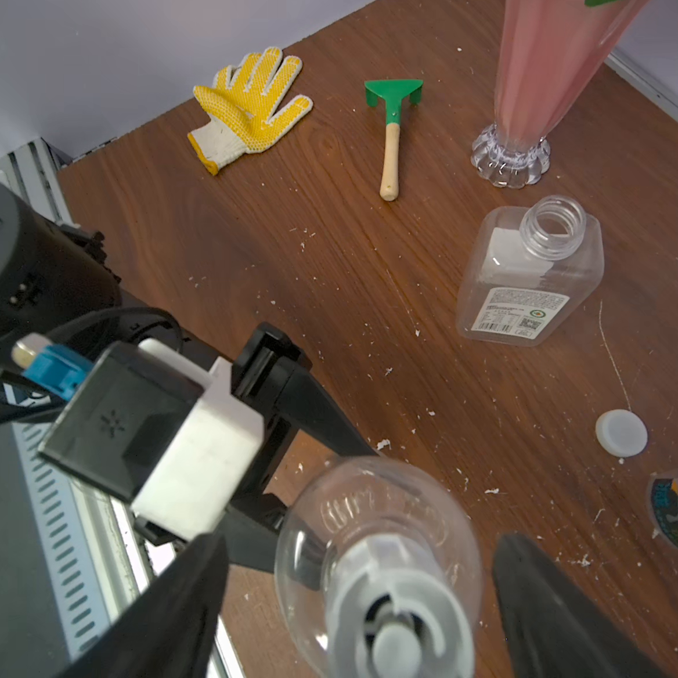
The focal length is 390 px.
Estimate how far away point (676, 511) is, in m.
0.312
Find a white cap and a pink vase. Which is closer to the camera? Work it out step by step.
White cap: pixel (620, 427), depth ~ 37.2 cm
Pink vase: pixel (562, 35), depth ~ 31.5 cm
Compare the depths: 31.5 < 37.2
Closer to the camera: pink vase
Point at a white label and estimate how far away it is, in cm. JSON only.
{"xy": [519, 311], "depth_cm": 34.2}
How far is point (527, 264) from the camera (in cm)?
28.9
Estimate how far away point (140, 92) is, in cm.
57.1
